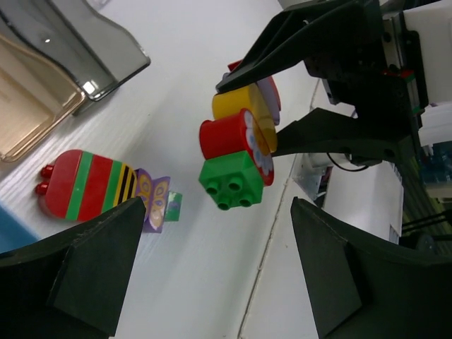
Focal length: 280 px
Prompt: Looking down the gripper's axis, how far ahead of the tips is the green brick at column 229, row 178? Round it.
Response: ~2 centimetres.

